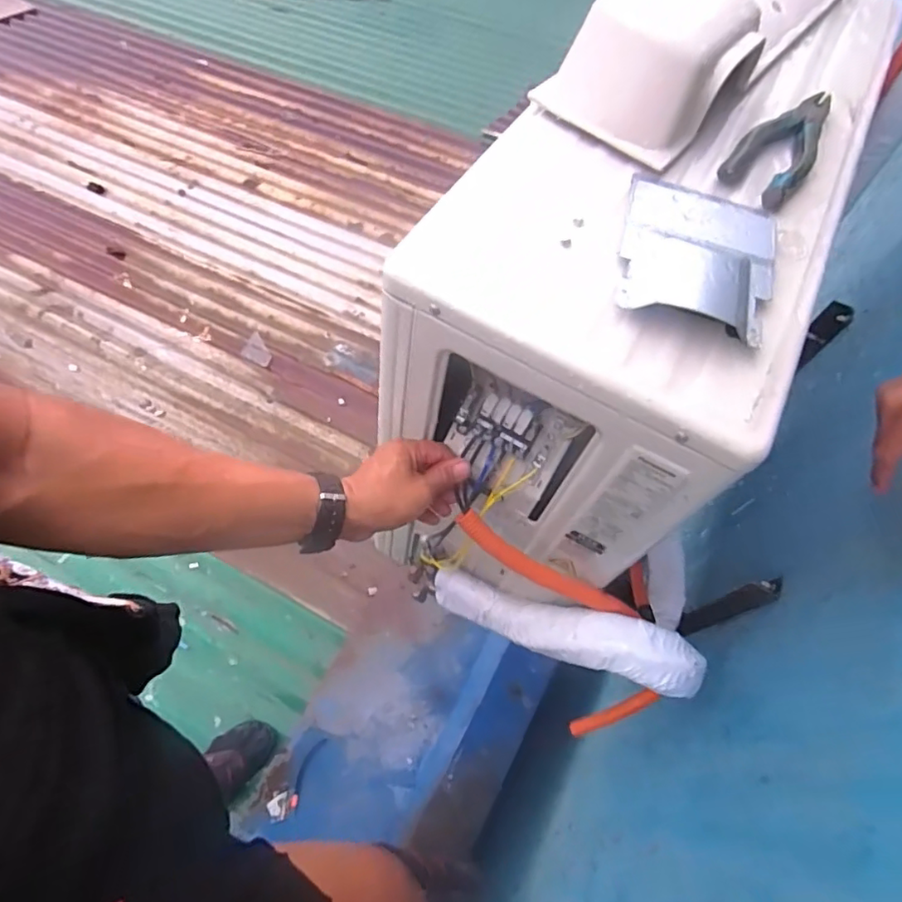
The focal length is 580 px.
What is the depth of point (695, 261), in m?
0.422
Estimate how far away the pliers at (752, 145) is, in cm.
52.5
